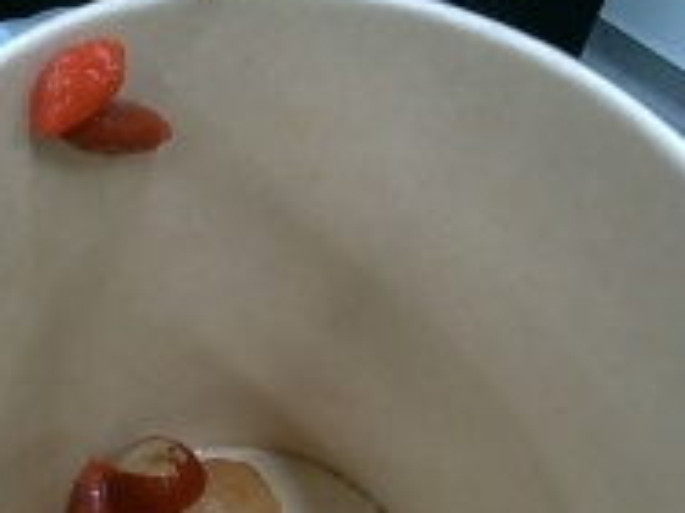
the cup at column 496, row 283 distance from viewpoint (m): 0.11
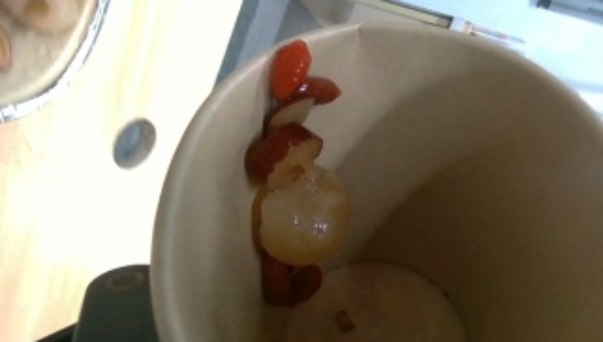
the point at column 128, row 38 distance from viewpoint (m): 0.33
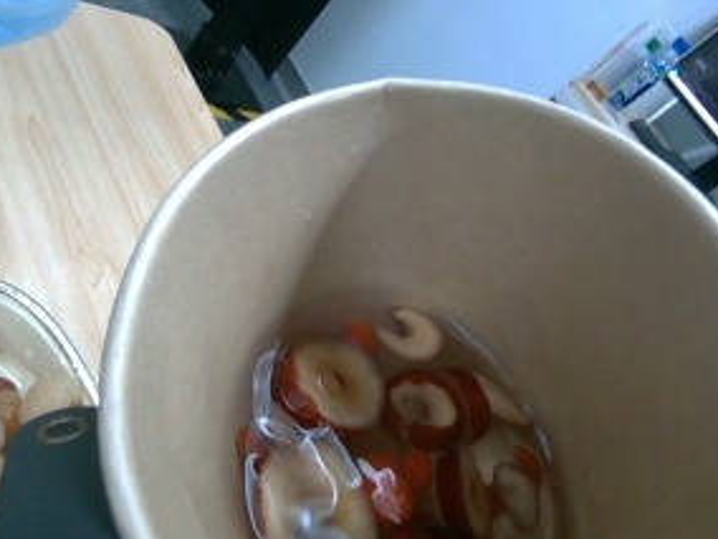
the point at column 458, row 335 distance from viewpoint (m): 0.13
